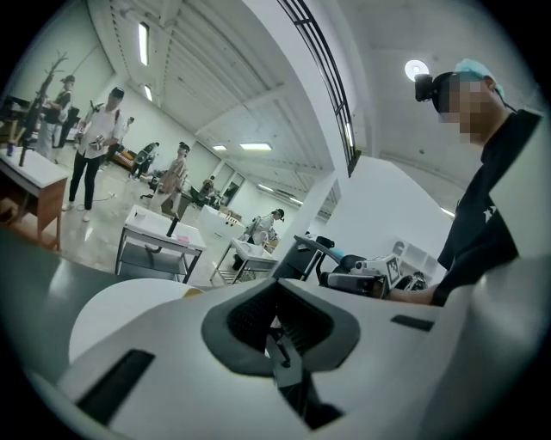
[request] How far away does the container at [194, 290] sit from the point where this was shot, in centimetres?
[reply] 35.2 cm
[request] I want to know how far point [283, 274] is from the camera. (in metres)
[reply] 1.452 m
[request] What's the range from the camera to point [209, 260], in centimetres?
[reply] 229.1 cm
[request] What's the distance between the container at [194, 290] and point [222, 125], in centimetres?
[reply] 421.8 cm
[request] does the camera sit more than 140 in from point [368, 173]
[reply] No
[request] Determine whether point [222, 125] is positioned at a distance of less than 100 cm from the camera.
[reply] No
